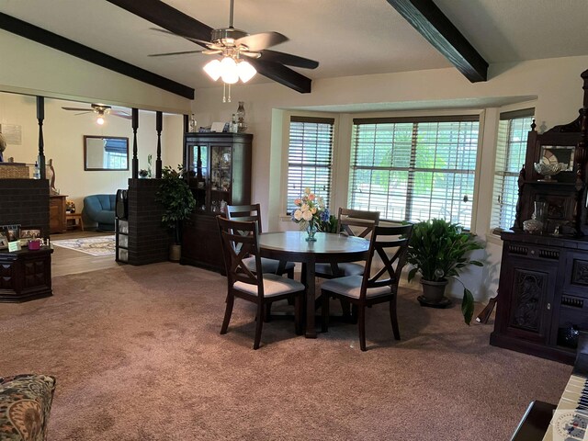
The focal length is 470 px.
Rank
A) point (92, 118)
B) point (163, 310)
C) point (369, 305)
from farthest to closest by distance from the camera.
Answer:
point (92, 118), point (163, 310), point (369, 305)

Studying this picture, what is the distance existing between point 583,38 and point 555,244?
61.4 inches

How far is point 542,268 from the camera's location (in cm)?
353

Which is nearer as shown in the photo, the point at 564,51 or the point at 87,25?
the point at 564,51

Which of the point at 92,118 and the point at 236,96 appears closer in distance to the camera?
the point at 236,96

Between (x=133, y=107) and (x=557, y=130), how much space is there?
482 centimetres

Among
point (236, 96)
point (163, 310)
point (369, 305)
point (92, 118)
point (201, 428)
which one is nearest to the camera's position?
point (201, 428)

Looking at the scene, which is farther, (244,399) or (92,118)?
(92,118)

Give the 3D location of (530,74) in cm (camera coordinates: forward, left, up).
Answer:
(408, -206, 127)

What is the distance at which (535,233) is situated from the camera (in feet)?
11.8

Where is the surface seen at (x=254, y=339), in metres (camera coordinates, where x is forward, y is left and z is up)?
(3.62, 0.30, -0.92)

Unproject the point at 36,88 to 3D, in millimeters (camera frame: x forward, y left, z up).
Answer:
(5082, 2791, 1428)

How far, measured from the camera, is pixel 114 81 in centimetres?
579

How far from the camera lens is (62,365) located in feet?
10.4

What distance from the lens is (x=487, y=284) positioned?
4.89 meters

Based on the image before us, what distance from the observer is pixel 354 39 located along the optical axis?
4.14 meters

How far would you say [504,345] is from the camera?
3.71 meters

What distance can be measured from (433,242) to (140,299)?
117 inches

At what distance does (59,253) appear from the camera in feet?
22.4

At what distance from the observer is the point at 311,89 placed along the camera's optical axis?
553cm

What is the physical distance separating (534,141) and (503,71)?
0.79m

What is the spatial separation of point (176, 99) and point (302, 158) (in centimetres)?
203

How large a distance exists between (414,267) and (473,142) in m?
1.51
